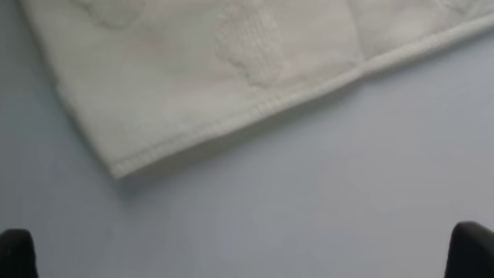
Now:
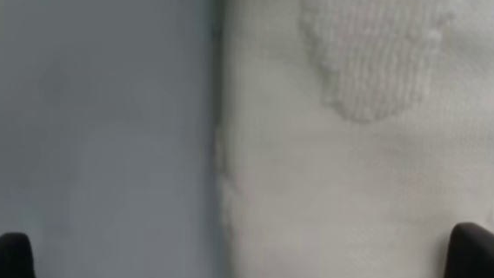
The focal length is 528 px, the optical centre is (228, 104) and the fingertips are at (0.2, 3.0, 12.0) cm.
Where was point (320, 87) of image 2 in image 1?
[88, 16]
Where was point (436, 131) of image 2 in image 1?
[163, 18]
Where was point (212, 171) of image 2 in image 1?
[52, 89]
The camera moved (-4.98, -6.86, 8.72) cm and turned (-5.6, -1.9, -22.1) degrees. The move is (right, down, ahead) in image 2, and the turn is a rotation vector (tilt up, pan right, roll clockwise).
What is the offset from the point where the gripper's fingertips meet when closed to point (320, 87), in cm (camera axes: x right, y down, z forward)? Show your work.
In image 1: (88, 16)
Lens distortion: small
Without the rotation = (88, 16) rotated by (5.6, 1.9, 22.1) degrees = (157, -80)
Parallax in y = -80 - 87 = -167 px
Pixels from centre = -80 - 104 = -184 px
Depth = (focal length · move down - pixels from centre · move ahead) / parallax = (528 · (-6.86) - (-184) · 8.72) / (-167) = (-3622.08 - (-1604.48)) / (-167) = -2017.6 / (-167) = 12.1 cm
Right of the camera = (x - centre x) · depth / focal length = (320 - 228) · 12.1 / 528 = 2.1 cm
Down from the camera = (y - centre y) · depth / focal length = (87 - 104) · 12.1 / 528 = -0.4 cm
From the fingertips = (right, down, depth) - fingertips = (2.1, -0.4, 12.1) - (0.2, 3.0, 12.0) = (1.9, -3.4, 0.1) cm
Would closing now pinch that exact spot? no
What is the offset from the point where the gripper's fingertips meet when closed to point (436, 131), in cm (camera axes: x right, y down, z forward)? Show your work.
In image 1: (163, 18)
Lens distortion: small
Without the rotation = (163, 18) rotated by (5.6, 1.9, 22.1) degrees = (227, -50)
Parallax in x = 227 - 436 = -209 px
Pixels from centre = 227 - 228 = -1 px
Depth = (focal length · move right - pixels from centre · move ahead) / parallax = (528 · (-4.98) - (-1) · 8.72) / (-209) = (-2629.44 - (-8.72)) / (-209) = -2620.72 / (-209) = 12.5 cm
Right of the camera = (x - centre x) · depth / focal length = (436 - 228) · 12.5 / 528 = 4.9 cm
Down from the camera = (y - centre y) · depth / focal length = (131 - 104) · 12.5 / 528 = 0.6 cm
From the fingertips = (right, down, depth) - fingertips = (4.9, 0.6, 12.5) - (0.2, 3.0, 12.0) = (4.7, -2.4, 0.5) cm
Would closing now pinch that exact spot? no
